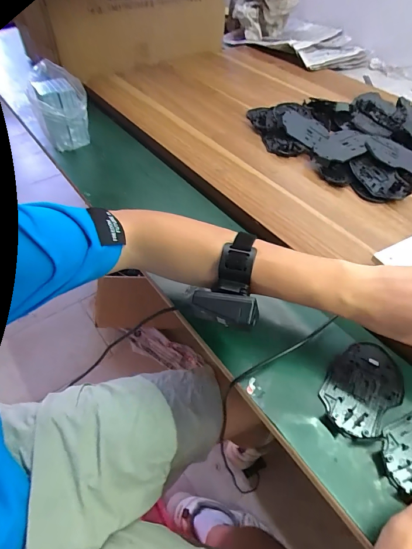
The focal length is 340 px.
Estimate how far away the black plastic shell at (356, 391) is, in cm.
37.7
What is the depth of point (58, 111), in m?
0.64
